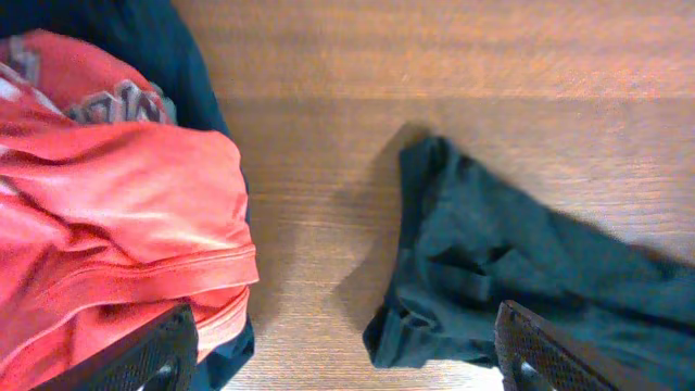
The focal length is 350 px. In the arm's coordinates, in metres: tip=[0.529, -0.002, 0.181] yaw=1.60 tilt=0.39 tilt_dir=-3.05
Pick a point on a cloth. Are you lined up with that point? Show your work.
Cloth: at (122, 249)
Spot straight below the gripper: (353, 222)
Error right in the picture ≈ -0.122 m
Error up in the picture ≈ -0.002 m
Picture right, in the arm's axes = (cos(yaw), sin(yaw)) = (cos(1.60), sin(1.60)) = (-0.029, 1.000)
Picture up, in the arm's axes = (-sin(yaw), cos(yaw)) = (-1.000, -0.029)
Move = error right × picture right + error up × picture up = -0.122 × (-0.029, 1.000) + (-0.002) × (-1.000, -0.029) = (0.006, -0.122) m
New position = tip + move = (0.529, -0.002) + (0.006, -0.122) = (0.535, -0.124) m
Distance to move = √(0.006² + (-0.122)²) = 0.122 m
Lined up (within 0.02 m)? 0.122 ≥ 0.02, so no
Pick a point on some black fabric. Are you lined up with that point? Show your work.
Black fabric: at (136, 28)
Spot straight below the gripper: (353, 222)
Error right in the picture ≈ -0.146 m
Error up in the picture ≈ 0.133 m
Picture right, in the arm's axes = (cos(yaw), sin(yaw)) = (cos(1.60), sin(1.60)) = (-0.029, 1.000)
Picture up, in the arm's axes = (-sin(yaw), cos(yaw)) = (-1.000, -0.029)
Move = error right × picture right + error up × picture up = -0.146 × (-0.029, 1.000) + 0.133 × (-1.000, -0.029) = (-0.129, -0.150) m
New position = tip + move = (0.529, -0.002) + (-0.129, -0.150) = (0.400, -0.152) m
Distance to move = √((-0.129)² + (-0.150)²) = 0.198 m
Lined up (within 0.02 m)? 0.198 ≥ 0.02, so no
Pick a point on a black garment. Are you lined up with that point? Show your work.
Black garment: at (491, 250)
Spot straight below the gripper: (353, 222)
Error right in the picture ≈ 0.105 m
Error up in the picture ≈ -0.018 m
Picture right, in the arm's axes = (cos(yaw), sin(yaw)) = (cos(1.60), sin(1.60)) = (-0.029, 1.000)
Picture up, in the arm's axes = (-sin(yaw), cos(yaw)) = (-1.000, -0.029)
Move = error right × picture right + error up × picture up = 0.105 × (-0.029, 1.000) + (-0.018) × (-1.000, -0.029) = (0.015, 0.106) m
New position = tip + move = (0.529, -0.002) + (0.015, 0.106) = (0.544, 0.104) m
Distance to move = √(0.015² + 0.106²) = 0.107 m
Lined up (within 0.02 m)? 0.107 ≥ 0.02, so no
